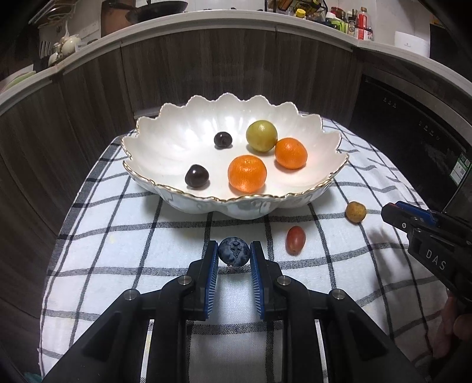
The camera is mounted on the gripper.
Would the gripper, opening to 50 mm, be too small for the dark cherry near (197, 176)? Write 1 for yes and 0 for no.
Answer:
0
Image-space vertical direction needed to move the green-yellow fruit near (261, 133) onto the cloth near (118, 230): up or down?
Answer:
down
Moving the green-yellow fruit near (261, 133) horizontally to reach the cloth near (118, 230): right or left?
Answer:
left
